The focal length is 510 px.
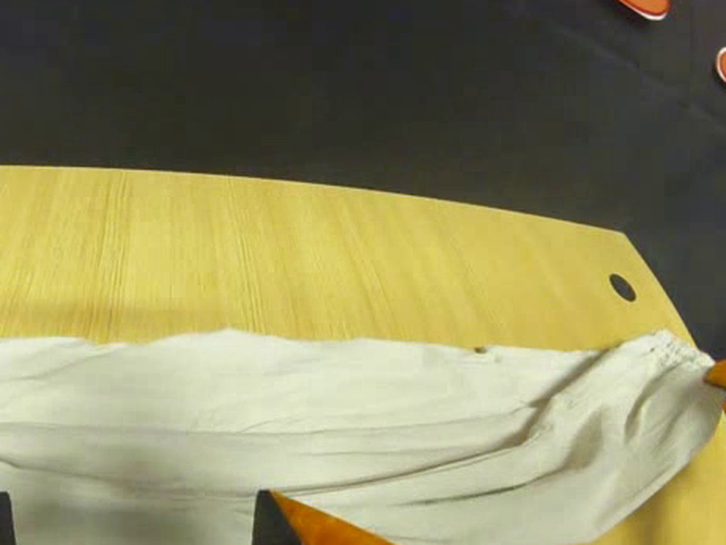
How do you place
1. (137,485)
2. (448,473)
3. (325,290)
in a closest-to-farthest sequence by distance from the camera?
(137,485), (448,473), (325,290)

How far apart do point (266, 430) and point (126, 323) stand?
15.0 cm

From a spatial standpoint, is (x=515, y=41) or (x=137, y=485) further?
(x=515, y=41)

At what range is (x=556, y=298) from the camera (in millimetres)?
615

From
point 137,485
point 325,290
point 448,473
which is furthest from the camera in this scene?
point 325,290

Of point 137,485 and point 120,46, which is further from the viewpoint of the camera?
point 120,46

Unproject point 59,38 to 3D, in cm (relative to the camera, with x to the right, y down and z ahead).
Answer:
(-23.4, -23.9, 33.3)

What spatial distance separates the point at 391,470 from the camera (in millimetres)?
352

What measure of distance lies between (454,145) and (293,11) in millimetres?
269

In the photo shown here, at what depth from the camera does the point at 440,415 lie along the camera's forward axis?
16.43 inches

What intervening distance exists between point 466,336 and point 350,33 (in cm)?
33.8

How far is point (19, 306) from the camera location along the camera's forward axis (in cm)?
33.5

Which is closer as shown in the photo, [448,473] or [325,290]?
[448,473]

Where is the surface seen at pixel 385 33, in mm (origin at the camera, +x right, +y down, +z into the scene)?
(44, -249, 436)

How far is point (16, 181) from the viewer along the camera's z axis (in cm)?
43.9

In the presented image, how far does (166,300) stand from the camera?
1.308 ft

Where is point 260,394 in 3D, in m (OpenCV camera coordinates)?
(-0.072, 0.103, 0.360)

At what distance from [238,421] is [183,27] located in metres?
0.369

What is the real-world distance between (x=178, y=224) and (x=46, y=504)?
1.070 feet

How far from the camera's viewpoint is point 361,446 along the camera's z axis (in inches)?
14.09

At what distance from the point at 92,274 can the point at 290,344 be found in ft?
0.610

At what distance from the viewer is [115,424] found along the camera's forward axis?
0.971 ft

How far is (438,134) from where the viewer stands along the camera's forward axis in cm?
57.0
